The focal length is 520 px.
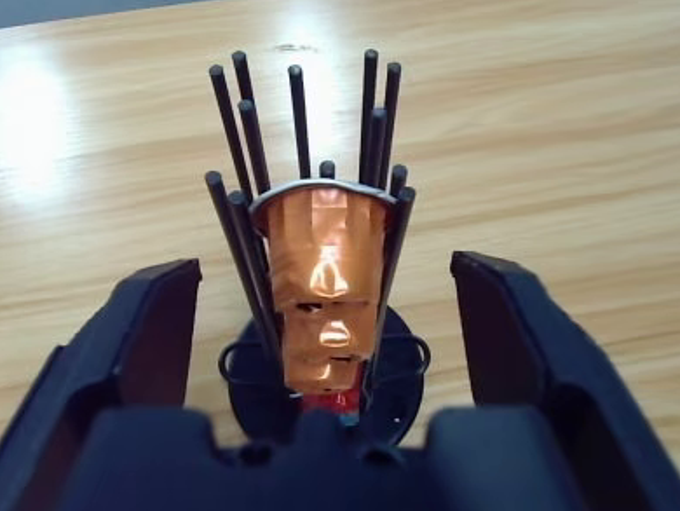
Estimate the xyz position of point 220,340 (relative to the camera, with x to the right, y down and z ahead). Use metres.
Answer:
(-0.072, 0.051, 0.306)

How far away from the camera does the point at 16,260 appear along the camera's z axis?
0.332m

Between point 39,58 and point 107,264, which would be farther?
point 39,58

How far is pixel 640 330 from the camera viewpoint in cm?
31.5

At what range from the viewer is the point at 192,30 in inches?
17.69

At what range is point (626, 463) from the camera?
63 mm

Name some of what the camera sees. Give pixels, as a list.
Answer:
- capsule rack (318, 281)

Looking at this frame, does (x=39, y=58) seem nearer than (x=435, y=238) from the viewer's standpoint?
No

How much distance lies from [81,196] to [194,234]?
90 millimetres

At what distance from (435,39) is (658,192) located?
21.1cm

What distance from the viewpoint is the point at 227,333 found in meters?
0.309

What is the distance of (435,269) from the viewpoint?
0.335m

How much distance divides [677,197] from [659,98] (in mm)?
96

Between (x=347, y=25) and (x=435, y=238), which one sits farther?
(x=347, y=25)

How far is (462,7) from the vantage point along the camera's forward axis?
1.537ft

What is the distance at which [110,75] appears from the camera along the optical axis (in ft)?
1.377

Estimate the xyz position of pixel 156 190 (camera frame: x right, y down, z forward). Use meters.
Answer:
(-0.129, -0.045, 0.363)

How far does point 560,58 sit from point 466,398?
301 millimetres
